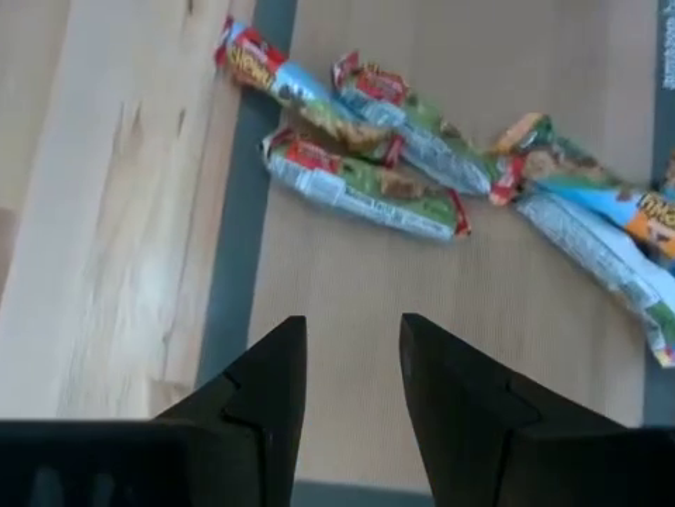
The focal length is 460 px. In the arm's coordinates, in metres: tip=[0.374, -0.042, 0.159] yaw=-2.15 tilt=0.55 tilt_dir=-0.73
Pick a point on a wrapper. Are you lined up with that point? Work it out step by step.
Wrapper: at (350, 185)
Where the gripper would land: (308, 343)
Error right in the image ~ 0.021 m
Error up in the image ~ 0.087 m
Image right, in the arm's axes = (cos(yaw), sin(yaw)) = (cos(-2.15), sin(-2.15)) = (-0.547, -0.837)
Image up, in the arm's axes = (-sin(yaw), cos(yaw)) = (0.837, -0.547)
Move = error right * image right + error up * image up = 0.021 * (-0.547, -0.837) + 0.087 * (0.837, -0.547) = (0.061, -0.065) m
Goal = tip + move = (0.374, -0.042) + (0.061, -0.065) = (0.435, -0.107) m
Distance to move = sqrt(0.061**2 + (-0.065)**2) = 0.089 m
Lined up (within 0.02 m)? 0.089 >= 0.02, so no
